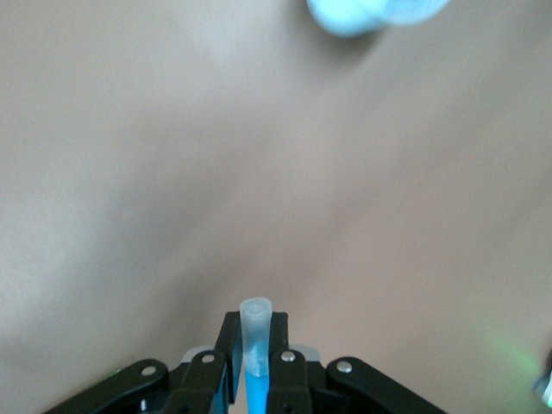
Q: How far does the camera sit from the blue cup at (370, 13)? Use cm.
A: I'd say 23.4 cm.
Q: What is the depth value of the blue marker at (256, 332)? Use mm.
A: I'd estimate 143 mm.
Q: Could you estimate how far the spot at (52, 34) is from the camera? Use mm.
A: About 266 mm.
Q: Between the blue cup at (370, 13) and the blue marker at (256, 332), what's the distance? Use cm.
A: About 22.4 cm, straight-line.
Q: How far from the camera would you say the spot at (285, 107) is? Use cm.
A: 31.7 cm from the camera.
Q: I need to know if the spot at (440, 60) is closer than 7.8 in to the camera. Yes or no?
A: no
